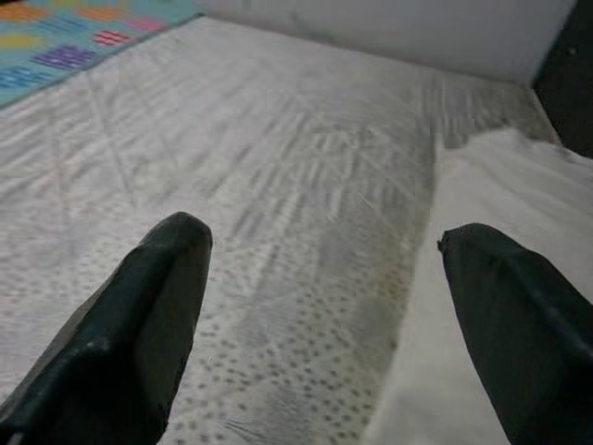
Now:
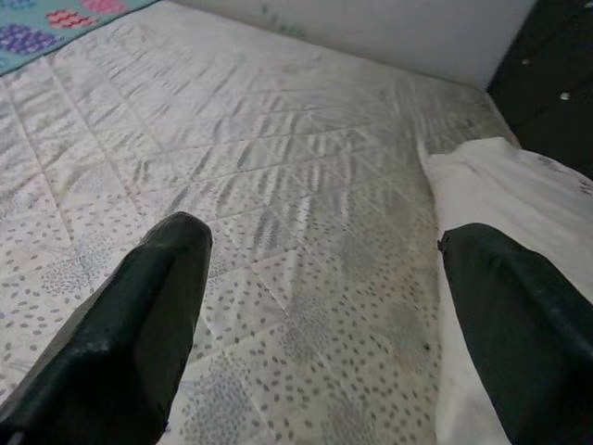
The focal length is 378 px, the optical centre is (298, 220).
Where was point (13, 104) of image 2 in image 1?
[48, 111]
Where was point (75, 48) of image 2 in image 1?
[112, 62]
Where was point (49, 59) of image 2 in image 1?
[88, 73]
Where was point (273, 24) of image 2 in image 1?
[303, 31]
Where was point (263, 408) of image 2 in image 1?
[200, 387]
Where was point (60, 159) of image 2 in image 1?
[74, 156]
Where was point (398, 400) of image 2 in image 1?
[347, 395]
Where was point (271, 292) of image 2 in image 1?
[237, 280]
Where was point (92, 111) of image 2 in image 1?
[112, 116]
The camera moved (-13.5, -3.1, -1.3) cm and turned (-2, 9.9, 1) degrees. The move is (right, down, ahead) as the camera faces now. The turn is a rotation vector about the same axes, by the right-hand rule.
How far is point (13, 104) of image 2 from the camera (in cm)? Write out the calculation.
Same point in image 1: (48, 111)
Lens distortion: small
Corrected for the turn = (48, 111) rotated by (2, -9.9, -1) degrees = (-66, 85)
Disparity in x = -66 - 13 = -79 px
Pixels from centre = -66 - 298 = -364 px
Depth = (focal length * move right - pixels from centre * move ahead) / disparity = (378 * (-13.5) - (-364) * (-1.3)) / (-79) = (-5103 - 473.2) / (-79) = -5576.2 / (-79) = 70.6 cm
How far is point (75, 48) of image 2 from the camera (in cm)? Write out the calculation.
Same point in image 1: (112, 62)
Lens distortion: small
Corrected for the turn = (112, 62) rotated by (2, -9.9, -1) degrees = (15, 32)
Disparity in x = 15 - 75 = -60 px
Pixels from centre = 15 - 298 = -283 px
Depth = (focal length * move right - pixels from centre * move ahead) / disparity = (378 * (-13.5) - (-283) * (-1.3)) / (-60) = (-5103 - 367.9) / (-60) = -5470.9 / (-60) = 91.2 cm
